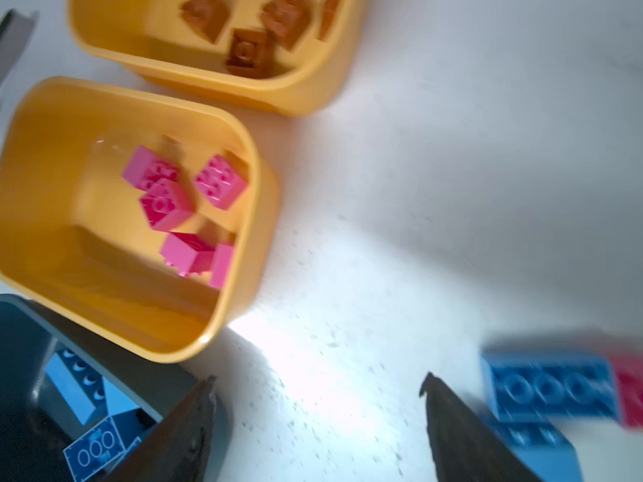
Prompt: Give me the range from the camera to the spot at x=320, y=313. (Unit: centimetres) Format: JSON
Response: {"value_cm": 22.1}

Prompt: Is the distance from the camera to the spot at x=160, y=105 greater than the distance to the spot at x=207, y=167? Format: JSON
Response: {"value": false}

Prompt: In terms of distance to the camera, which is greater: the spot at x=33, y=210 or the spot at x=166, y=114? Format: JSON
Response: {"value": "spot at x=33, y=210"}

Prompt: Quick one: depth of the spot at x=414, y=374 in centimetres? Format: JSON
Response: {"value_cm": 20.2}

Prompt: In three-dimensional space, how far apart are the spot at x=166, y=114 and the spot at x=33, y=210 in centimetres? Format: JSON
Response: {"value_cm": 17.1}

Prompt: distance camera the spot at x=599, y=300
(Unit: centimetres) Format: JSON
Response: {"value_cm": 17.8}

